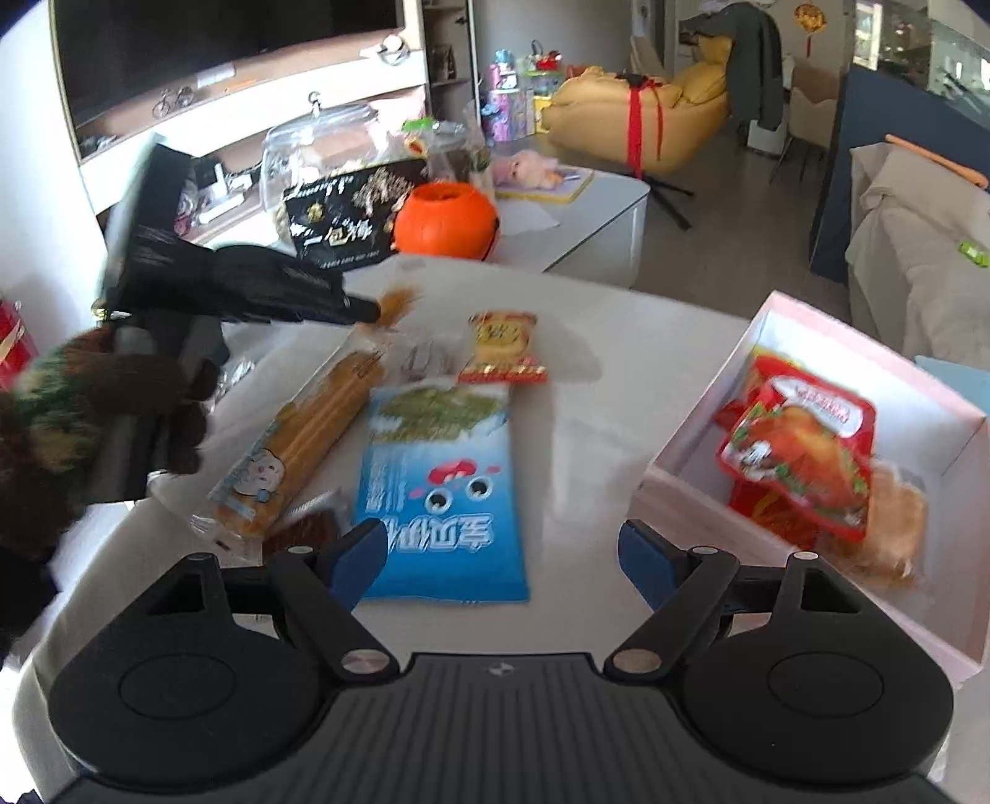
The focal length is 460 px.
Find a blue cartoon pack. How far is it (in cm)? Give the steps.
Pixel: (438, 467)
Edge pixels: (357, 502), (512, 487)
Apparent span = sqrt((512 - 357)**2 + (502 - 487)**2) = 156 px
Physical span ~ 8.5 cm
Depth = focal length * physical span / apparent span = 460 * 8.5 / 156 = 25.1 cm
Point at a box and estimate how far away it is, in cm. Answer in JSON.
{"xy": [812, 339], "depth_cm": 26.4}
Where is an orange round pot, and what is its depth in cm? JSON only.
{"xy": [445, 219], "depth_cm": 57.5}
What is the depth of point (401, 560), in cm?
21.8
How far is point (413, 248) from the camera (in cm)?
60.3
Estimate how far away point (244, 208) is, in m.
1.58
